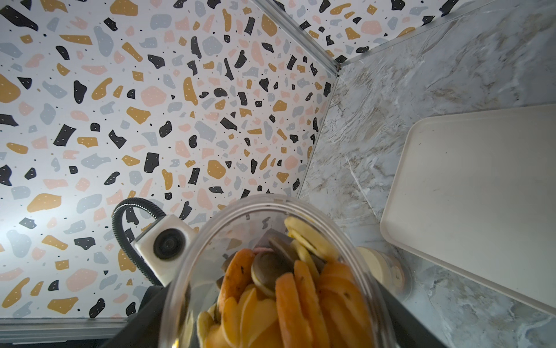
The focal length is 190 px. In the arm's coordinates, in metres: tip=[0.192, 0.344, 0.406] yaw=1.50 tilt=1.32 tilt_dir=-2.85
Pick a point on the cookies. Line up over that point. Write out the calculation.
Cookies: at (270, 271)
Spot straight below the gripper: (502, 321)
Offset right in the picture ≈ 0.019 m (measured in the arm's xy plane; from this camera angle, the point appears left of the landing spot)
Offset up in the picture ≈ -0.001 m
Picture right, in the arm's axes = (cos(yaw), sin(yaw)) = (cos(1.50), sin(1.50)) = (0.071, 0.997)
Picture up, in the arm's axes = (-sin(yaw), cos(yaw)) = (-0.997, 0.071)
Move = offset right × picture right + offset up × picture up = 0.019 × (0.071, 0.997) + (-0.001) × (-0.997, 0.071) = (0.002, 0.019) m
New position = tip + move = (0.192, 0.344) + (0.002, 0.019) = (0.194, 0.363) m
Length of the move = √(0.002² + 0.019²) = 0.019 m
Lined up to begin with (within 0.02 m)? 0.019 < 0.02, so yes
